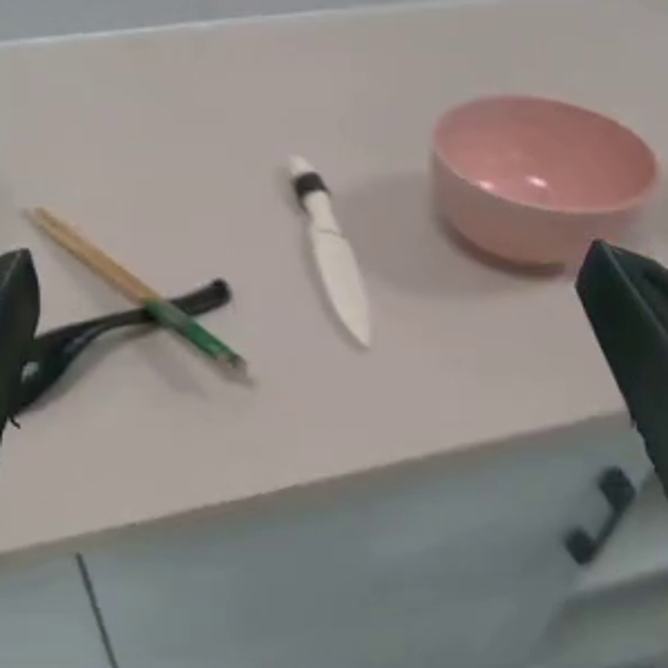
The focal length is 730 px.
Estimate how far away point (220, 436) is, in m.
0.38
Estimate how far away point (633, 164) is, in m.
0.48
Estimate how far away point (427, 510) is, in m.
0.45
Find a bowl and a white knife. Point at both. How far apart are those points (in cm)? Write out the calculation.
Bowl: at (541, 170), depth ≈ 53.9 cm
White knife: at (334, 253), depth ≈ 48.1 cm
Offset in the image plane ≈ 17.4 cm
Depth offset = 53.9 - 48.1 = 5.8 cm
Distance = sqrt(offset in the image plane^2 + depth offset^2) = sqrt(17.4^2 + 5.8^2) = 18.3 cm
